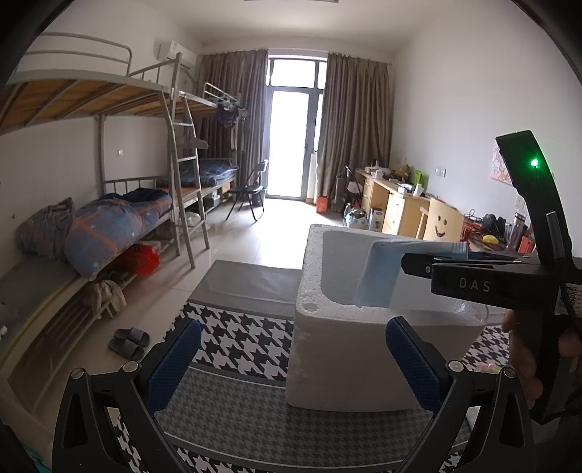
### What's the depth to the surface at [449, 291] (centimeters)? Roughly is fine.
10

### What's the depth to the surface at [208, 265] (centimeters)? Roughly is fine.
182

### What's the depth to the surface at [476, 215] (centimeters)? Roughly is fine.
130

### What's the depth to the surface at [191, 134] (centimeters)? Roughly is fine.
158

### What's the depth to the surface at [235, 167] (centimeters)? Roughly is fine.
322

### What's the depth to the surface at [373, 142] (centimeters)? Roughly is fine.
317

